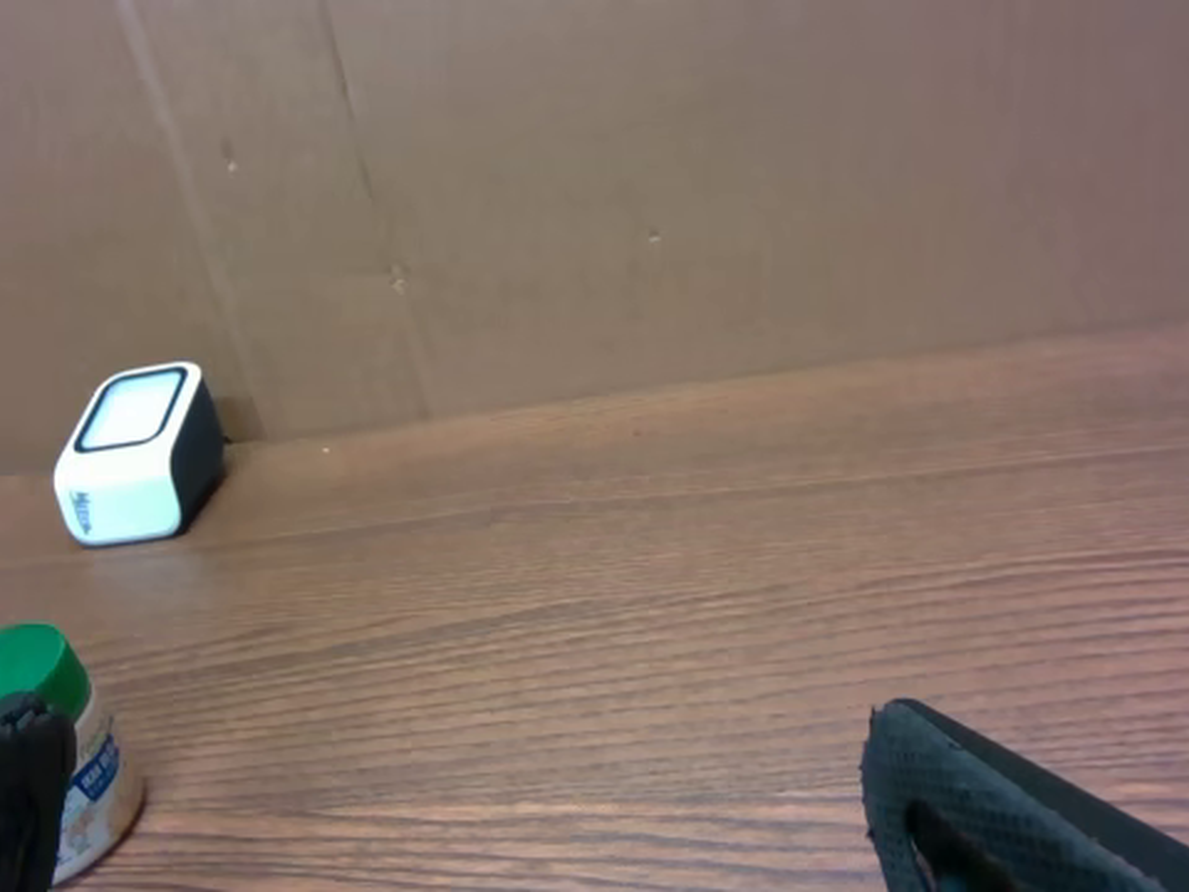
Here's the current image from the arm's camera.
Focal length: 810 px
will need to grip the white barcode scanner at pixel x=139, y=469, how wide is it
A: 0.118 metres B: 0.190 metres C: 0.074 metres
A: 0.118 metres
